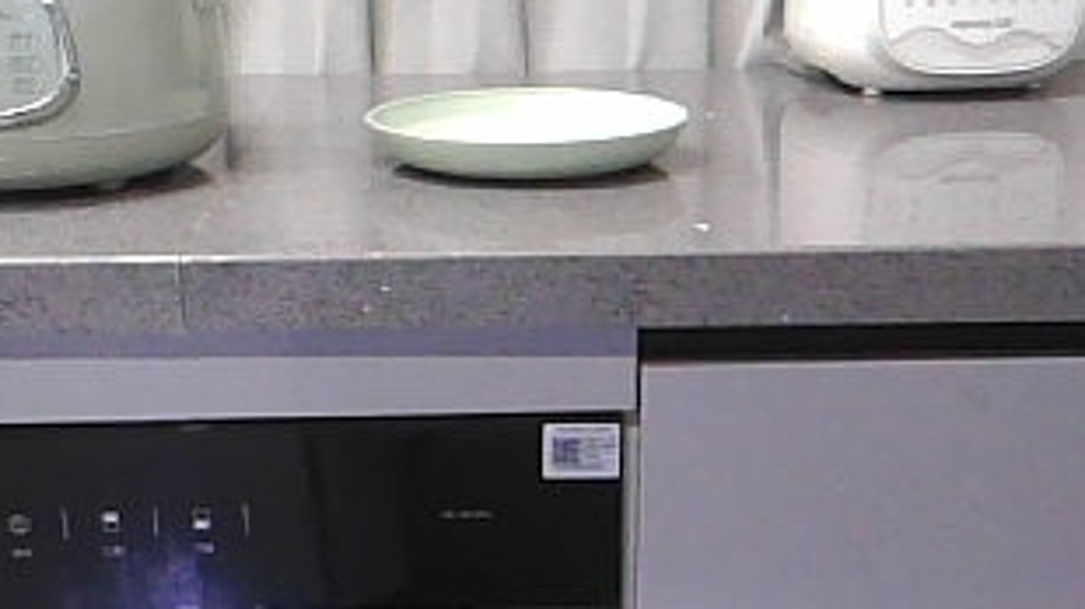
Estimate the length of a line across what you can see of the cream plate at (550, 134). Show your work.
Actual size: about 18.4 cm
Edges: (376, 134), (677, 134)
Size in the image = 677 - 376 = 301 px
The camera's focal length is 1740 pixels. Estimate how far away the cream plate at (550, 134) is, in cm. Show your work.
Depth = focal length * actual size / size in the image = 1740 * 18.4 / 301 = 106.4 cm
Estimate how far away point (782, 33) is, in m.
1.396
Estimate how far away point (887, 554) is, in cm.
92.0
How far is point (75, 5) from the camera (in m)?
0.925
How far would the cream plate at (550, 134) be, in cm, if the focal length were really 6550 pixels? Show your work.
Depth = focal length * actual size / size in the image = 6550 * 18.4 / 301 = 400.4 cm
